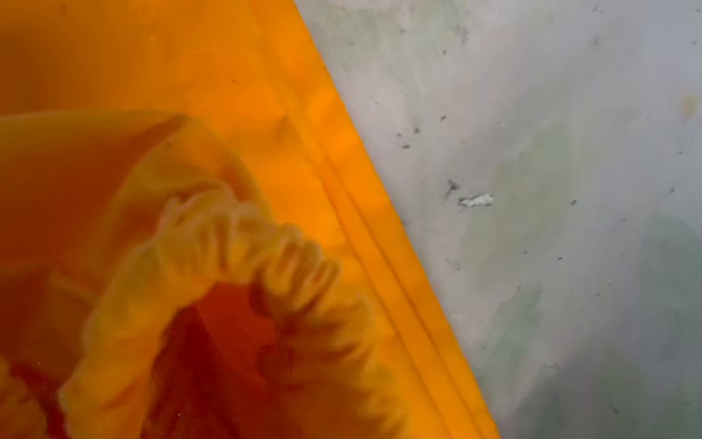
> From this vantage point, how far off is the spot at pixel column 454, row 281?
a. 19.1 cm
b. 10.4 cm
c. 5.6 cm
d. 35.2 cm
a
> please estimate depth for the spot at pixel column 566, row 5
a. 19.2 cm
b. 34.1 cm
a
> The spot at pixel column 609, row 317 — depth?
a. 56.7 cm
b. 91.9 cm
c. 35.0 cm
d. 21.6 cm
d
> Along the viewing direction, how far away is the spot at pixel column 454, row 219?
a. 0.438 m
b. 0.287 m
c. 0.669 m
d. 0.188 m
d
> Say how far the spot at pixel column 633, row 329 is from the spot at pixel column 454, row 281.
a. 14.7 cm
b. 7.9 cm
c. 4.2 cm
b
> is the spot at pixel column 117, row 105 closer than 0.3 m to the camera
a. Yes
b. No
a
